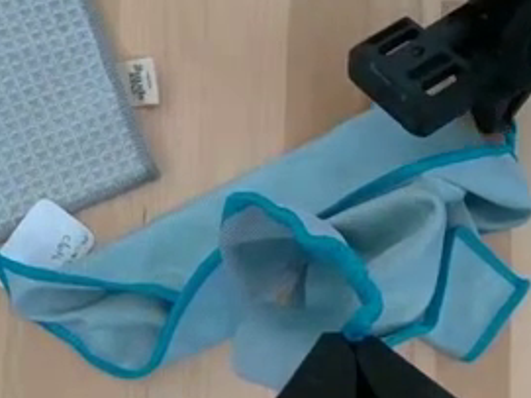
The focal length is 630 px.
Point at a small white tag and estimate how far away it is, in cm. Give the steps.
Pixel: (51, 238)
Edge pixels: (20, 221), (70, 260)
Size in the image = sqrt((70 - 20)^2 + (260 - 221)^2) = 63 px
Real size ≈ 3.1 cm
Depth = focal length * real size / size in the image = 630 * 3.1 / 63 = 31.0 cm
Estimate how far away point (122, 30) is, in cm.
34.5
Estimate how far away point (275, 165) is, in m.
0.354
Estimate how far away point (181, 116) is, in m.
0.347
